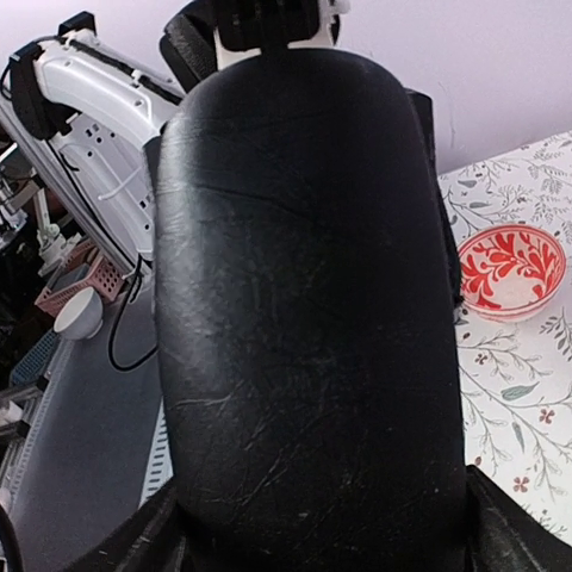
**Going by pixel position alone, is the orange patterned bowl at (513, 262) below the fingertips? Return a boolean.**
False.

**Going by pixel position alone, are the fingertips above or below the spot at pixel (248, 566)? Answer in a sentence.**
The fingertips appear above the spot at pixel (248, 566) in the camera image.

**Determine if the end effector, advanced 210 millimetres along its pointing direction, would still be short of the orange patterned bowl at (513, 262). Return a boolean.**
true

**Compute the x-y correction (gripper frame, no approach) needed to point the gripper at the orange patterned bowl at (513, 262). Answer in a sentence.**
The sideways and vertical offset from the gripper's axis to the orange patterned bowl at (513, 262) is 0.201 metres right and 0.060 metres down.

